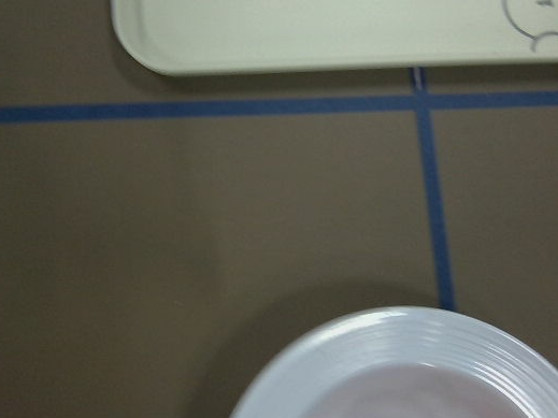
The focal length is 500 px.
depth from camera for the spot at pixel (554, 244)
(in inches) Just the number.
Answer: 12.6
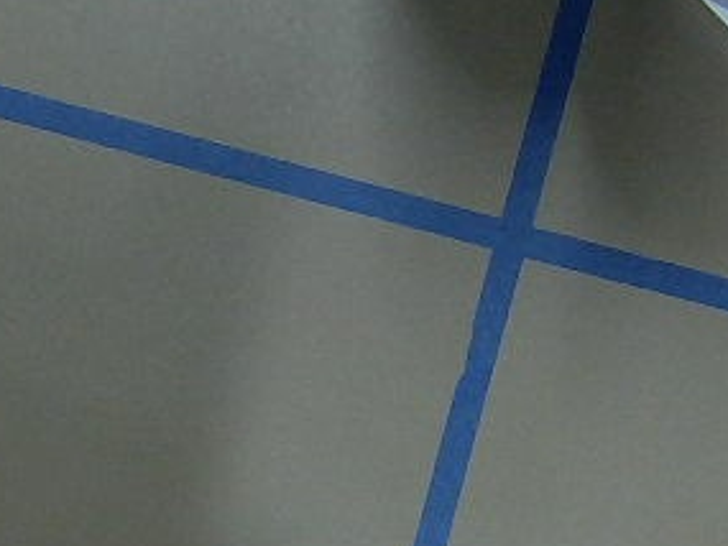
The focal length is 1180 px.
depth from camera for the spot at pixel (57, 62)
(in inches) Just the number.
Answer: 14.5
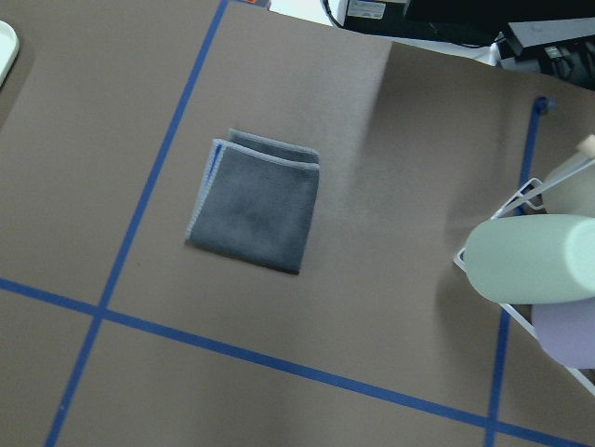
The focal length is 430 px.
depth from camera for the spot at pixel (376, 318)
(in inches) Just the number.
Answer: 17.2
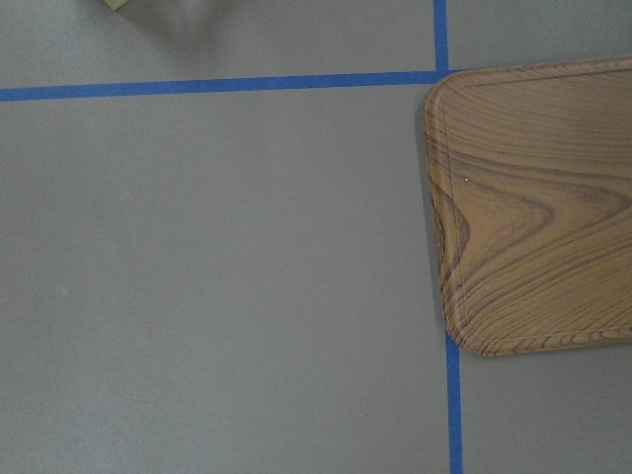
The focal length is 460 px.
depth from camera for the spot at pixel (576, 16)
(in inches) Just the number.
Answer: 13.9
